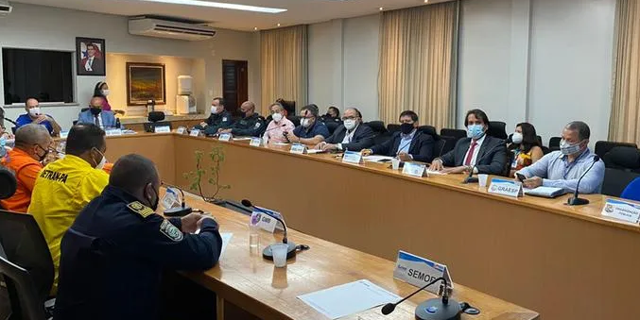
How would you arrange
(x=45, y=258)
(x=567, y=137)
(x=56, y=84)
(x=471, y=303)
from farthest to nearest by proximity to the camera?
(x=56, y=84) → (x=567, y=137) → (x=45, y=258) → (x=471, y=303)

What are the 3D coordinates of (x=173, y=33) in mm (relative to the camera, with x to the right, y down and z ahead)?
(-2533, -2189, 9444)

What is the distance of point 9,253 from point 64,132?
597 cm

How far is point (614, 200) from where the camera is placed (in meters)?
2.62

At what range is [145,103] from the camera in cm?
1050

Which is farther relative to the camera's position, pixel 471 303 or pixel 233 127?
pixel 233 127

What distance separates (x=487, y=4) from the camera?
750 cm

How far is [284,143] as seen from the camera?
5962mm

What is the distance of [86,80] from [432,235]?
743 centimetres

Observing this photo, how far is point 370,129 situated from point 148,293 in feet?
14.3

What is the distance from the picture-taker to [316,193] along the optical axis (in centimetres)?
454

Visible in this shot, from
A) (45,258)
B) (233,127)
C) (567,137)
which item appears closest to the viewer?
(45,258)

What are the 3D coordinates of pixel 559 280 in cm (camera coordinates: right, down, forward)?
(114, 58, 265)

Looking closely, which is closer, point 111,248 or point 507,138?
point 111,248

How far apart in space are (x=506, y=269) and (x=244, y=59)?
30.9ft

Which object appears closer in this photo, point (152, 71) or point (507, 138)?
point (507, 138)

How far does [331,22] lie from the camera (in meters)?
9.90

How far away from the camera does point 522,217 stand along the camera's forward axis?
2848 millimetres

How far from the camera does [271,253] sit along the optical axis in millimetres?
2070

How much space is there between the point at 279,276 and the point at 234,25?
9.21 metres

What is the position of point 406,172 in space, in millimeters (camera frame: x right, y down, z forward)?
(581, 83, 3729)

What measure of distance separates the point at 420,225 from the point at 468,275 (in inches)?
19.7

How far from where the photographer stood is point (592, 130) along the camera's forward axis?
659cm
